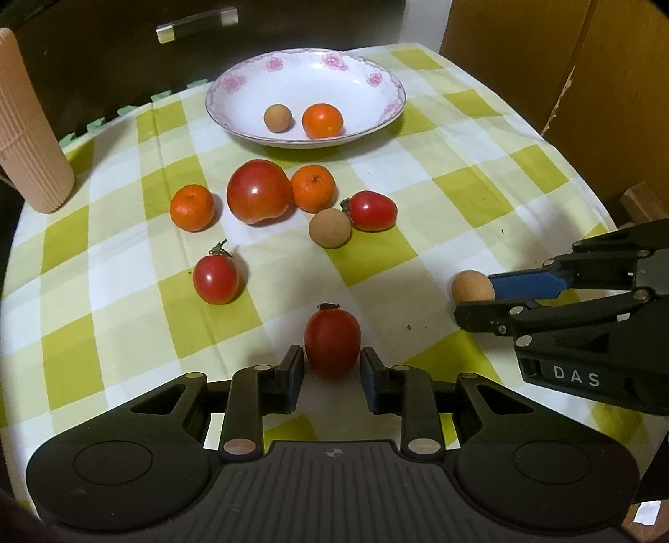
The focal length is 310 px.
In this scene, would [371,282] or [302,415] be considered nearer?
[302,415]

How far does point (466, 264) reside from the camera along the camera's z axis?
207 mm

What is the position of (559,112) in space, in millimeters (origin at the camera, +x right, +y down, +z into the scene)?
(528, -399, 504)

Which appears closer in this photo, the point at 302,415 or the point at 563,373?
the point at 563,373

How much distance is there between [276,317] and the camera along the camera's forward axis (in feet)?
0.592

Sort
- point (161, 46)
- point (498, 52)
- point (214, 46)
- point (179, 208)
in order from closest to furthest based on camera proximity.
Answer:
point (179, 208), point (161, 46), point (214, 46), point (498, 52)

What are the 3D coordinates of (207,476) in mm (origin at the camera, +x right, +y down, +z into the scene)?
(-25, 38, 50)

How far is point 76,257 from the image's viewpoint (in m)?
0.184

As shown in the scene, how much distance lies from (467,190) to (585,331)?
0.596ft

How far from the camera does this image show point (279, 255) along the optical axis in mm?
200

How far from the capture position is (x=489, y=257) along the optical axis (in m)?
0.211

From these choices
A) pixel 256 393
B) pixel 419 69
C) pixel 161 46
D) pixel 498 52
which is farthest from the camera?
pixel 498 52

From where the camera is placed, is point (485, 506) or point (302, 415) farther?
point (302, 415)

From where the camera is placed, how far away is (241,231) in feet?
0.676

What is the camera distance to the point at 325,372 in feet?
0.479

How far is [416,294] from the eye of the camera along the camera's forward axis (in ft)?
0.637

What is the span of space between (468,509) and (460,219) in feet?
0.713

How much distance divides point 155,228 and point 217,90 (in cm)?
15.0

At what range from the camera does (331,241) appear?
0.644 ft

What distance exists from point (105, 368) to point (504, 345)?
256 mm

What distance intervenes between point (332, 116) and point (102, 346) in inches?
9.23

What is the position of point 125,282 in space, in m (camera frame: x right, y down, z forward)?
(-0.142, 0.000, 0.180)

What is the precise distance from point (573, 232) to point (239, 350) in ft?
0.977
